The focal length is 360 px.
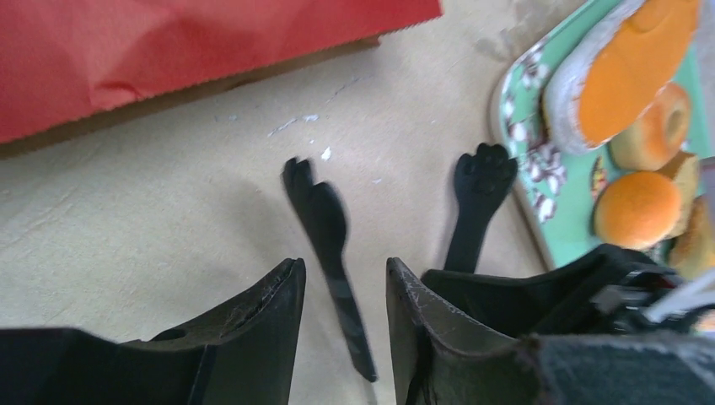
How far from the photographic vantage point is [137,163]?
0.528 feet

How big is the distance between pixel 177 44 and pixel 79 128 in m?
0.07

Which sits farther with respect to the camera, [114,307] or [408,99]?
[408,99]

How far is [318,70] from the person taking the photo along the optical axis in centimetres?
20.0

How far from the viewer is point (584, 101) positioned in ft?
0.83

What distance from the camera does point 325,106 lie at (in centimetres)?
20.4

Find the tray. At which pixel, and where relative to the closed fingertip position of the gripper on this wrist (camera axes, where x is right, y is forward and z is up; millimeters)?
(523, 110), offset (132, 132, 98)

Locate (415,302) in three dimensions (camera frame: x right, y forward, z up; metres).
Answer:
(0.014, 0.095, -0.025)

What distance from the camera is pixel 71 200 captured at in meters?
0.15

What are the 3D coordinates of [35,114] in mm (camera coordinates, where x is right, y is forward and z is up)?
(-91, 100, 26)

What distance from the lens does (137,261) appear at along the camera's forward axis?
16.4cm

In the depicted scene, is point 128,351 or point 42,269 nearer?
point 128,351

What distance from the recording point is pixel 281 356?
105 mm

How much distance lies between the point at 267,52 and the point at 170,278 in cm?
11.4

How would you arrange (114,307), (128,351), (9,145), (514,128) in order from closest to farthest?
(128,351) < (9,145) < (114,307) < (514,128)

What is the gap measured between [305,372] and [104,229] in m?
0.13

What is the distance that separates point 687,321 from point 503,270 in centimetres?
15.7

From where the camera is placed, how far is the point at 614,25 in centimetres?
27.2
